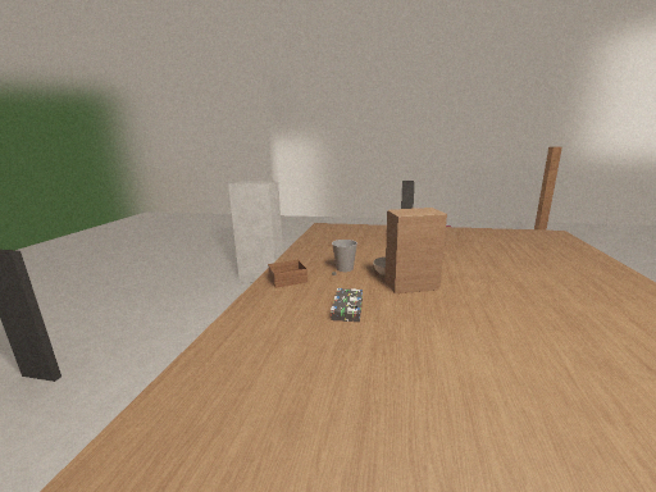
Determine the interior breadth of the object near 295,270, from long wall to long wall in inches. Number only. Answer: 3.2
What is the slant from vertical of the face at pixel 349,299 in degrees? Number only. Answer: 89
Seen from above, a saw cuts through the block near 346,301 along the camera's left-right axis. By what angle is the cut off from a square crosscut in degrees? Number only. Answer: 9
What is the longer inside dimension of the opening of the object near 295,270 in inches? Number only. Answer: 3.5
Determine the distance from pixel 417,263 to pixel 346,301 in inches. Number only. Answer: 8.4
